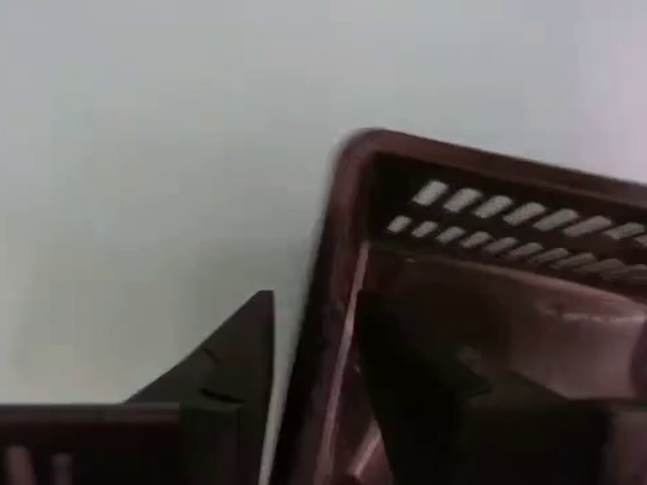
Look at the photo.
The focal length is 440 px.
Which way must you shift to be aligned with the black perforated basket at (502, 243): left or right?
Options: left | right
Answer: right
